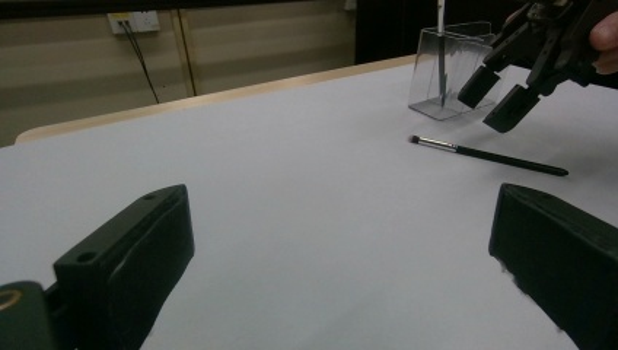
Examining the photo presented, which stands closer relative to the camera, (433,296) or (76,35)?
(433,296)

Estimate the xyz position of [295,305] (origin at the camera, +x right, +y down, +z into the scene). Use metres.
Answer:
(-0.009, 0.078, 0.190)

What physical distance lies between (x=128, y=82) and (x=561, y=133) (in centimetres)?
144.5

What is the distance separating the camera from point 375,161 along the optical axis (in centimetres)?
32.2

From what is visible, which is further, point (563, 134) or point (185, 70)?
point (185, 70)

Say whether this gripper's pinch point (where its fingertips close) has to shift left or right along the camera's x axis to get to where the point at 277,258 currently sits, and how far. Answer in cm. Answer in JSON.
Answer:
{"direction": "left", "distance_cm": 3.2}

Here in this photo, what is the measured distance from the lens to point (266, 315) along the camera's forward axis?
0.184 m

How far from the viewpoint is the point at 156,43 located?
1302 millimetres

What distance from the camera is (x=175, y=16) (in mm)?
1295

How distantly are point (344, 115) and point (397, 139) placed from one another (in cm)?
8.2

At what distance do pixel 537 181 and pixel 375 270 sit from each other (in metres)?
0.200

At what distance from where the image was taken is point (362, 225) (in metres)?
0.247

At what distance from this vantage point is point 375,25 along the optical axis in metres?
1.407

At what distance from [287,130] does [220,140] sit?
7.8cm

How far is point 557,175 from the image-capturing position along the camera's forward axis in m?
0.304

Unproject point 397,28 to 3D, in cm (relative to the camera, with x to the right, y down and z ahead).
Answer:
(36.8, -61.8, 132.3)

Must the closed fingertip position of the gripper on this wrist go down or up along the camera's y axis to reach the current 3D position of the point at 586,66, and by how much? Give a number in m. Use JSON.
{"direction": "up", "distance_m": 0.091}

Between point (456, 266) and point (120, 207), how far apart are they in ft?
0.864

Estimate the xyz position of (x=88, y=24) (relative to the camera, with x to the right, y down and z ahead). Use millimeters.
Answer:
(-805, -551, 1141)

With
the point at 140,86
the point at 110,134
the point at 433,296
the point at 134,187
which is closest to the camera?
the point at 433,296

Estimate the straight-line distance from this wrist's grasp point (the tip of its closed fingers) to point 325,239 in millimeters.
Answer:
127

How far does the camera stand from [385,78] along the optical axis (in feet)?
1.777

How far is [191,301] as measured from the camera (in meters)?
0.191

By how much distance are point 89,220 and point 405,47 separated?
134.8 centimetres

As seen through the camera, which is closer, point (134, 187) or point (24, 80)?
point (134, 187)

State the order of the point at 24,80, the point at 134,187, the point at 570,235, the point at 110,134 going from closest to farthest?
the point at 570,235 < the point at 134,187 < the point at 110,134 < the point at 24,80

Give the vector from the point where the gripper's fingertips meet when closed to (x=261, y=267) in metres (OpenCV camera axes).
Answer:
(-0.042, 0.054, 0.098)
